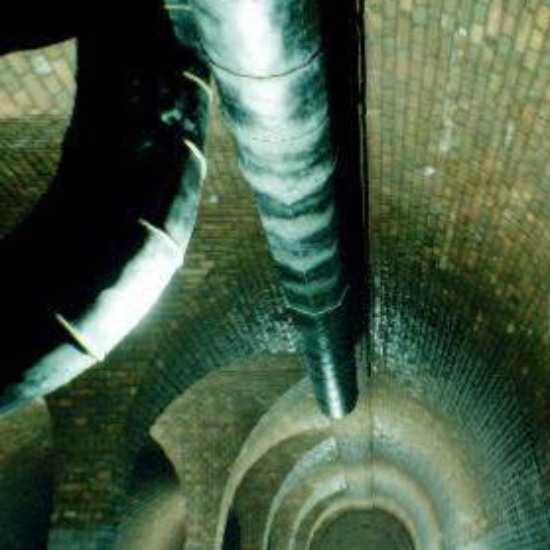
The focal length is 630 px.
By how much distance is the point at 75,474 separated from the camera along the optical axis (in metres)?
7.04

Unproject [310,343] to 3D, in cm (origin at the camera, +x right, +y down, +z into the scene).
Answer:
(41, 71, 663)

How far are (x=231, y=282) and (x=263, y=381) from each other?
412cm

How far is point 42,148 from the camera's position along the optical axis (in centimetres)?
546

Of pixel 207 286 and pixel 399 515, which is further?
pixel 399 515

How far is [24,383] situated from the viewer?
108 inches

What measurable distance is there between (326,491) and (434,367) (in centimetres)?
1396

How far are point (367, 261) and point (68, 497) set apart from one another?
3840mm

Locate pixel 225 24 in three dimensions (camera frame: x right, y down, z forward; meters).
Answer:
(-0.19, -1.11, 2.87)

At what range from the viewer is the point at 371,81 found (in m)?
4.40

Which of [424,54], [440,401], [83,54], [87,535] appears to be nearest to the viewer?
[83,54]

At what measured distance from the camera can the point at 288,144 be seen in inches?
142

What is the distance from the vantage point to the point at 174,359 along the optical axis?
7527 mm

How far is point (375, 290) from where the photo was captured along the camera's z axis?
7562 mm

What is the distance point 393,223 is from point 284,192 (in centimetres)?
231

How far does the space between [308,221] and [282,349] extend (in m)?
5.10

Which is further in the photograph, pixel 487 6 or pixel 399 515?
pixel 399 515

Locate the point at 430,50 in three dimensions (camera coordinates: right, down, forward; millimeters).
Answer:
(1015, -1459, 3929)

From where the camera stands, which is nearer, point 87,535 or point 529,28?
point 529,28

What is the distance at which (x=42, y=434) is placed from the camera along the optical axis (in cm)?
1384

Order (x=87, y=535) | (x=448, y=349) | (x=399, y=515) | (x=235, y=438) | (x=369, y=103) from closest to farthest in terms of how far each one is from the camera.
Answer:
(x=369, y=103) → (x=87, y=535) → (x=448, y=349) → (x=235, y=438) → (x=399, y=515)

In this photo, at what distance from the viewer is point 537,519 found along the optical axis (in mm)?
6722

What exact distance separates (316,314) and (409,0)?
116 inches
